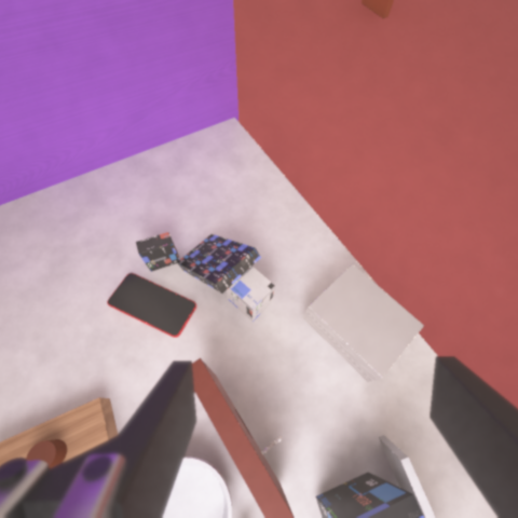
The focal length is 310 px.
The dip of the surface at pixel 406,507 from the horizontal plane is 0°.
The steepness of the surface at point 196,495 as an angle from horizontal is 0°.
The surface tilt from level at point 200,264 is 37°.
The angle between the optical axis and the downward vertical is 27°.
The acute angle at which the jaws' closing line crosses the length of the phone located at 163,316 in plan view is 25°.
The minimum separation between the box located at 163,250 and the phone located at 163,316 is 1.7 centimetres.
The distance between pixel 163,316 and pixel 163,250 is 11.8 centimetres.
